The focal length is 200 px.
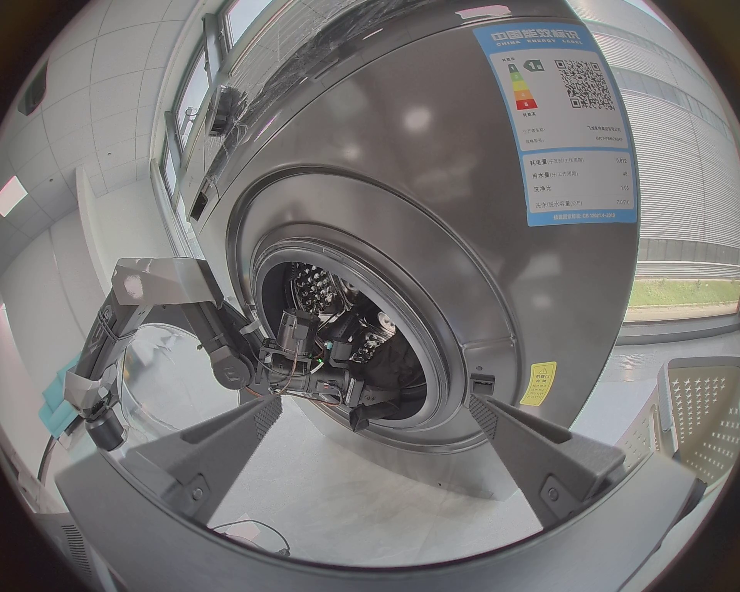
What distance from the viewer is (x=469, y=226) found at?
0.332 ft

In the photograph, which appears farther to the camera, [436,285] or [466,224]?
[436,285]

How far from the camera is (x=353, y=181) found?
0.405ft

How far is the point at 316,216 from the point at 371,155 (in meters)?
0.074

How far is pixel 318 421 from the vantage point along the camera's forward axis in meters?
0.501

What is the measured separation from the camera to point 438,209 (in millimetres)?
106

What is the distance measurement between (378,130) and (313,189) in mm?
72

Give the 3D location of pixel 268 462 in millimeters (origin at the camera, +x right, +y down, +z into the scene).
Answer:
(-365, 599, 538)

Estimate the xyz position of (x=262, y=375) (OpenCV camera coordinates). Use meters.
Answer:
(-0.160, 0.120, 0.265)

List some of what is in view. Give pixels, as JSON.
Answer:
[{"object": "perforated basket", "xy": [697, 416]}]

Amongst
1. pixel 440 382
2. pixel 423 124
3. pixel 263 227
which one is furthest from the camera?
pixel 263 227

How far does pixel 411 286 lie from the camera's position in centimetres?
15.0

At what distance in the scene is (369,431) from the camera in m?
0.350

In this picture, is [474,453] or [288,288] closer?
[474,453]

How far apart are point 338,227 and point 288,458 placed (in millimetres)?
778

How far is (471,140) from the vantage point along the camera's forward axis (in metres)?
0.077

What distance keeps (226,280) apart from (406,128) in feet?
1.308

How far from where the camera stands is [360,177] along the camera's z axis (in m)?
0.120
